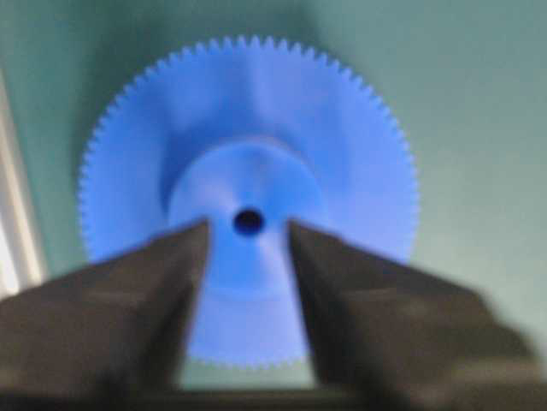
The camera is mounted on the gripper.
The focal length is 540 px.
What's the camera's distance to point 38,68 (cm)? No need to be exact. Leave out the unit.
20
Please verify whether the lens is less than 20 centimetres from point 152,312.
yes
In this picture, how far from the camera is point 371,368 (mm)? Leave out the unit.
88
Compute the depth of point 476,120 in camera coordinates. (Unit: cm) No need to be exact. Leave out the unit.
21
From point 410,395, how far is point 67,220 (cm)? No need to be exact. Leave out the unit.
16
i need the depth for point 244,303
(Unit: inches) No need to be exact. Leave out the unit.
8
